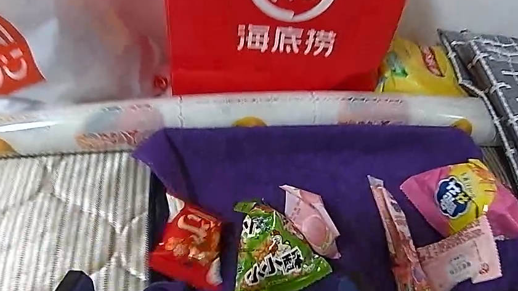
In camera directions, the red packet seen at (189,242) must be moved to the purple cloth-covered tray seen at (284,156) by 8.2cm to the right, 6.5cm up and 8.2cm forward.
Carrying the pink-yellow bag seen at (463,202) to the red packet seen at (189,242) means a horizontal move to the left in the frame.
In the photo, the pink-yellow bag seen at (463,202) appears, relative to the green packet seen at (275,255), more to the right.
To reach the long pink stick packet seen at (404,255), the red packet seen at (189,242) would have to move horizontally in the image, toward the right.
Sliding the purple cloth-covered tray seen at (284,156) over to the pink-yellow bag seen at (463,202) would move it in the image in this vertical direction: down.
